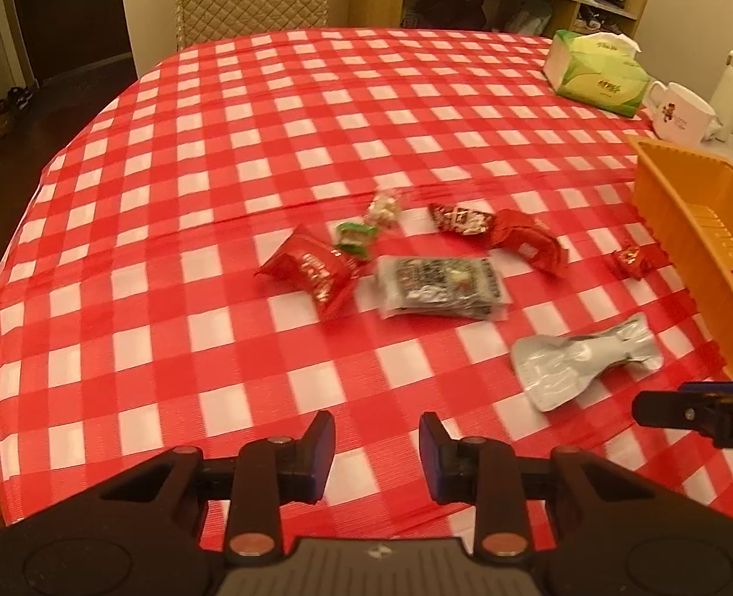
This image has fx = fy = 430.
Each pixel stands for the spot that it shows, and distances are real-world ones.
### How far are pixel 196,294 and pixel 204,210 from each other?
8.6 cm.

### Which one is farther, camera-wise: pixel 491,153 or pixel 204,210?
Pixel 491,153.

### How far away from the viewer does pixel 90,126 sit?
41.6 cm.

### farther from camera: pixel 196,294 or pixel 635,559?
Pixel 196,294.

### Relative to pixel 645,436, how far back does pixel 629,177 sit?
17.5 cm.

